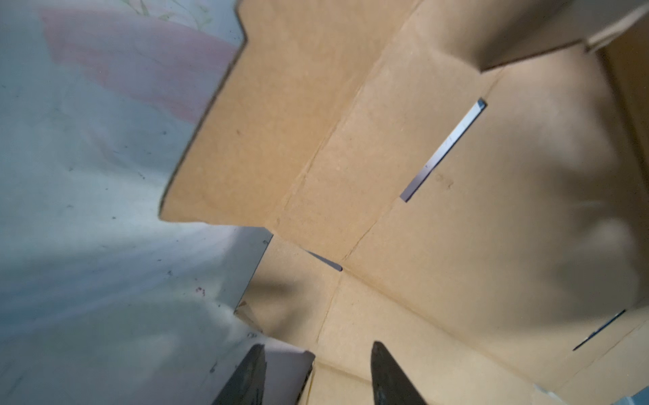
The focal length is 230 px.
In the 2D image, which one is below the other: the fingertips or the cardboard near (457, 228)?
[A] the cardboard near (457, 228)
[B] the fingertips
[B]
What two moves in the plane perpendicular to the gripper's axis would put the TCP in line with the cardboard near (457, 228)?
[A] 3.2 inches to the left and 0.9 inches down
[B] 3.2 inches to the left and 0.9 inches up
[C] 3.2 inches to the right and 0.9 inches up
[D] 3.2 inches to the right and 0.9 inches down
[C]
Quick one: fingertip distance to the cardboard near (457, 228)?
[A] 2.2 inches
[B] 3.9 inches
[B]
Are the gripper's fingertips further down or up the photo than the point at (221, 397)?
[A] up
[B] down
[A]
